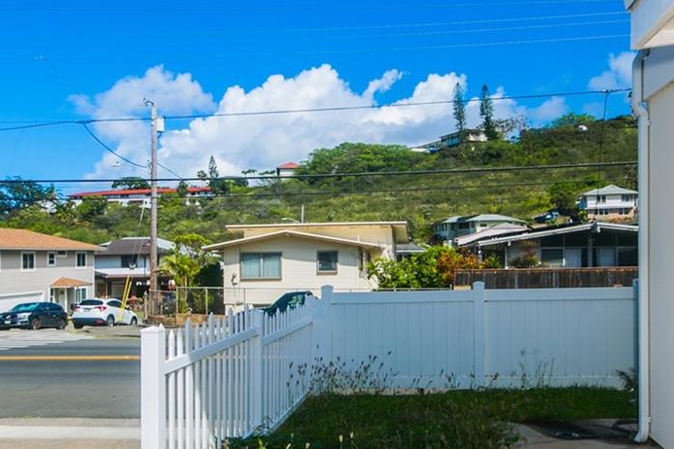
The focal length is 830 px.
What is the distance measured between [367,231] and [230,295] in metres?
6.95

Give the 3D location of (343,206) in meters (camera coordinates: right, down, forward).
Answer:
(0.42, -1.27, 60.57)

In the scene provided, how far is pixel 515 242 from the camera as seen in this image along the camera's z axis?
3032 cm

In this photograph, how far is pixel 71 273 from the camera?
48.3 metres

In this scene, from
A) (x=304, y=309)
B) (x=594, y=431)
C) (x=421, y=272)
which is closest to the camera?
(x=594, y=431)

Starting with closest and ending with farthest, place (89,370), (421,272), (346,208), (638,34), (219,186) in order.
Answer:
(638,34) < (89,370) < (421,272) < (346,208) < (219,186)

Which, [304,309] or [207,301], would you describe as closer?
[304,309]

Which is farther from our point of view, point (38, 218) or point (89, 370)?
point (38, 218)

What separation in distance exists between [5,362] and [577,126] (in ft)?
125

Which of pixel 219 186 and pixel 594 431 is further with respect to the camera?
pixel 219 186

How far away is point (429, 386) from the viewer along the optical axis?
33.5ft

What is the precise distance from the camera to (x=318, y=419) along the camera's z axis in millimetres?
7722

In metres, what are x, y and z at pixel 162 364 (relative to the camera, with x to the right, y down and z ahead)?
(-0.94, 0.76, 4.39)

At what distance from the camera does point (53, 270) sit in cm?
4684

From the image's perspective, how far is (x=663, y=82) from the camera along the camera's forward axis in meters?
6.29

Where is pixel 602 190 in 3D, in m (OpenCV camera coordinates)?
(16.28, -2.02, 51.50)

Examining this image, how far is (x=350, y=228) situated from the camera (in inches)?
1440

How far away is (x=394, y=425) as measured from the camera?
21.6 ft

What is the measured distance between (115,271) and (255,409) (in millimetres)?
48531

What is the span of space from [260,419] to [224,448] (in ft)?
3.98

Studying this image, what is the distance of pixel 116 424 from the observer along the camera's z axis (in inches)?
447

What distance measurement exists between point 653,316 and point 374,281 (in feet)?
81.3

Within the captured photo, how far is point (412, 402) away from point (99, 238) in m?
59.5
